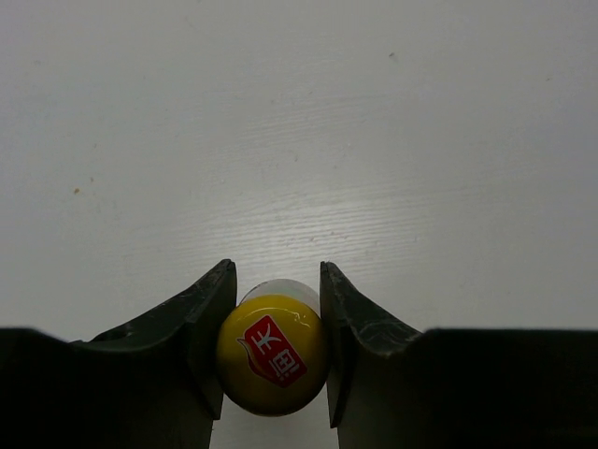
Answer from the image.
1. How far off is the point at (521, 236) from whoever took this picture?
31.9 cm
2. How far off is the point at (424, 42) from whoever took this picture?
35.3 cm
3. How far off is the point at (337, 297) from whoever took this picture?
10.1 cm
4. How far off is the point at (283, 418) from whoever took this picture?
28.8 cm
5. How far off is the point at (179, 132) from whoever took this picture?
33.0 cm
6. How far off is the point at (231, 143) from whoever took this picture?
32.9 cm
